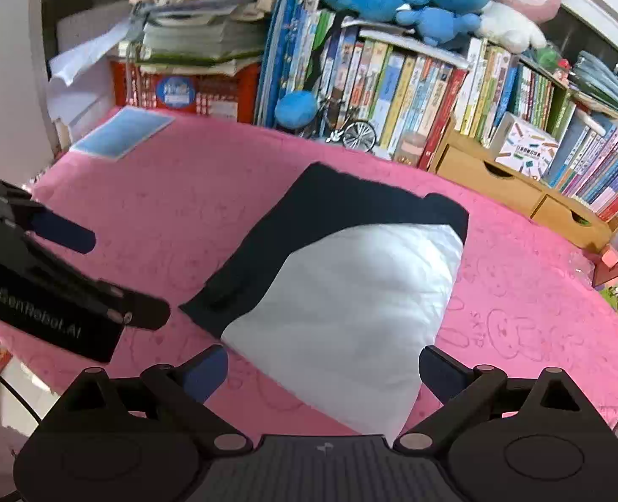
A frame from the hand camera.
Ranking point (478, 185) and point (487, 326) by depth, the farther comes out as point (478, 185).
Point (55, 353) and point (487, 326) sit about 55.5 cm from each other.
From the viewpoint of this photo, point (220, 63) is 45.8 cm away.
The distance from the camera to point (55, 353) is 27.3 cm.
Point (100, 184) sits 44.6 cm from the camera.
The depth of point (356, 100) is 56.9 cm.
